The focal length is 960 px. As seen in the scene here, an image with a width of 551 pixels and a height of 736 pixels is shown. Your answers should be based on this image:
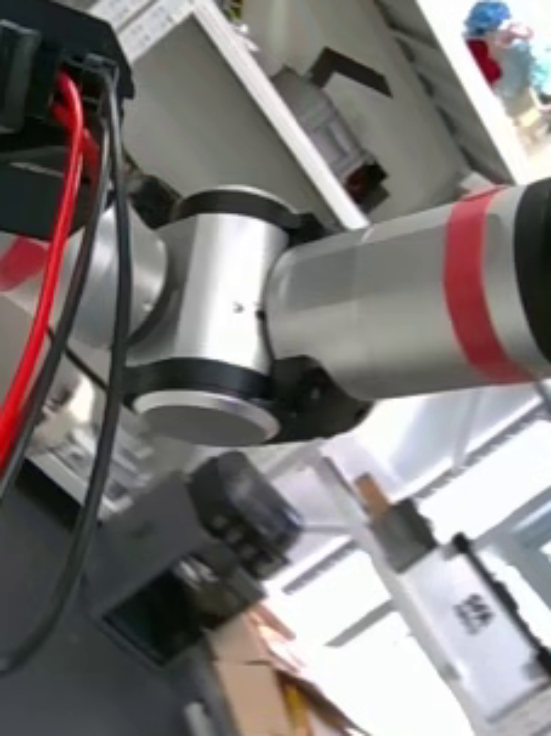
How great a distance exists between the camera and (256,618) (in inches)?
129.61

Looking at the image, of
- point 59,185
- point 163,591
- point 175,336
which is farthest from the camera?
point 163,591

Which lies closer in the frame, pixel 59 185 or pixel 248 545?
pixel 59 185

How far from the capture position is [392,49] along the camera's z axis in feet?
10.511

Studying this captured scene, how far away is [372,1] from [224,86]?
1.754ft

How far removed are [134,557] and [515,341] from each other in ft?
8.955

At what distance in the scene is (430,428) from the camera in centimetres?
449.9

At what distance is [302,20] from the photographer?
3.011m

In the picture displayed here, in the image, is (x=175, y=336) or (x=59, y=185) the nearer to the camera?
(x=59, y=185)

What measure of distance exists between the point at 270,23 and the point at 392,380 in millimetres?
2699

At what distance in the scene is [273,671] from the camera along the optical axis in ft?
10.261

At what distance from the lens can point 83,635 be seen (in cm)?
267.9

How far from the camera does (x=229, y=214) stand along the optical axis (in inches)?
20.92

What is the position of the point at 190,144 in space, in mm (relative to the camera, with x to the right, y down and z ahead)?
(-286, -741, 3175)

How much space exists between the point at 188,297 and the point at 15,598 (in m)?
2.127

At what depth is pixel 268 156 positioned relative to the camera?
329.5 cm

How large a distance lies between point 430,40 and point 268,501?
1.554 m

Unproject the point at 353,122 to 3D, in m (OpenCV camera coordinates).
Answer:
(0.255, -0.826, 3.280)

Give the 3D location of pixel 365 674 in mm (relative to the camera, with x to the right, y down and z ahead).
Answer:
(349, 1210, 3781)

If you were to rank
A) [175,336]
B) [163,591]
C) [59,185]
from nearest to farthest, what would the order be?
[59,185], [175,336], [163,591]

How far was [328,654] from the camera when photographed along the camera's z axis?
3796mm

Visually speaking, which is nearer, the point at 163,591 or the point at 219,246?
the point at 219,246

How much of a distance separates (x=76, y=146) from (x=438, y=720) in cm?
365.8
